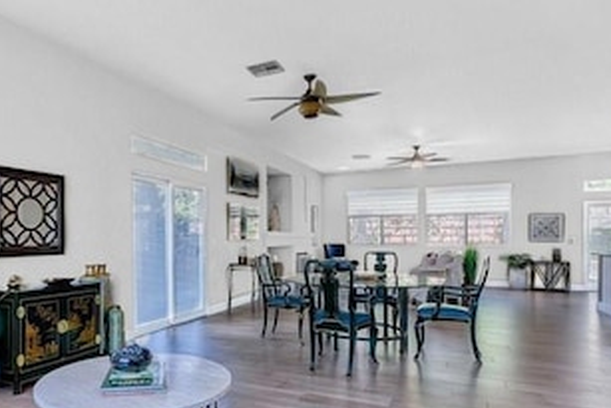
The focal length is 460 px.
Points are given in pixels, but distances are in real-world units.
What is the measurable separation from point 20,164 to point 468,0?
3854 mm

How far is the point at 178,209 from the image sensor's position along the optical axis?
611cm

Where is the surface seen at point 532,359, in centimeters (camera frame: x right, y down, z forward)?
(209, 153, 478)

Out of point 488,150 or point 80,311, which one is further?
point 488,150

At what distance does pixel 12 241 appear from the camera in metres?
3.53

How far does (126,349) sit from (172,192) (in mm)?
4126

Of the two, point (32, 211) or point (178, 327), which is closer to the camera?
point (32, 211)

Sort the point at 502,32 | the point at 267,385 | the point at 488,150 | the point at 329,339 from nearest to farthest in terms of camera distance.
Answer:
the point at 267,385 → the point at 502,32 → the point at 329,339 → the point at 488,150

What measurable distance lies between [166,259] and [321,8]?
362 cm

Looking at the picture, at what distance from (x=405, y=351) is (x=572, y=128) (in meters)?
5.48

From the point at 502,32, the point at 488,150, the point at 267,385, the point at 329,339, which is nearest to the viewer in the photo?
the point at 267,385

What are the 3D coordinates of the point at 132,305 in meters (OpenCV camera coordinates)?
(-2.05, 1.19, 4.95)

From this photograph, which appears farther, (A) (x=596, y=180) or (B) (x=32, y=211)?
(A) (x=596, y=180)

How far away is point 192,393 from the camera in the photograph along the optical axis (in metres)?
1.85

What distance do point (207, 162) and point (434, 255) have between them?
6.11m

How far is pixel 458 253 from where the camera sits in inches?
436

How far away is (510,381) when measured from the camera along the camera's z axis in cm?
400

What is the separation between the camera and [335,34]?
4287mm

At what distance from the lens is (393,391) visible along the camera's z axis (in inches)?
141

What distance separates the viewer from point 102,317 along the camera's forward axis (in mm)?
4086

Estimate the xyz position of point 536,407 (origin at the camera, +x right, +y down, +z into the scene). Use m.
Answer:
(1.53, 1.43, 3.41)

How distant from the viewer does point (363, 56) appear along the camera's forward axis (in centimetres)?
484

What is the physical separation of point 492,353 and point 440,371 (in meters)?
1.04
